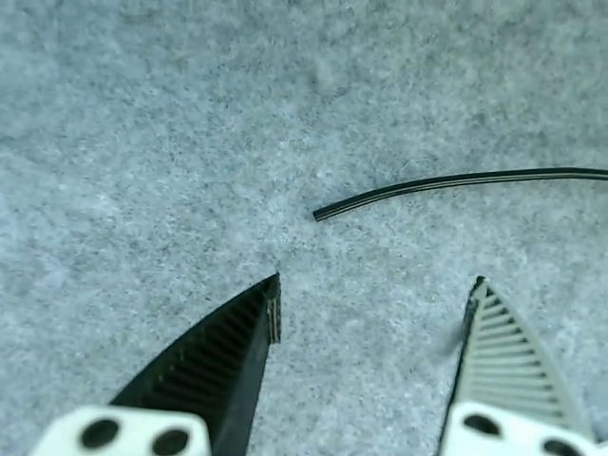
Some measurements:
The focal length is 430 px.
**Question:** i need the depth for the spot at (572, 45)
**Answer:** around 14.1 cm

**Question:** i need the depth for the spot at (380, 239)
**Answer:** around 15.3 cm

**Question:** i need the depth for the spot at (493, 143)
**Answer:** around 14.7 cm

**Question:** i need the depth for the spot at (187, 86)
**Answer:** around 13.6 cm

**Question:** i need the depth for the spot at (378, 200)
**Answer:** around 14.9 cm

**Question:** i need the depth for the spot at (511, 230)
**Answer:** around 15.6 cm

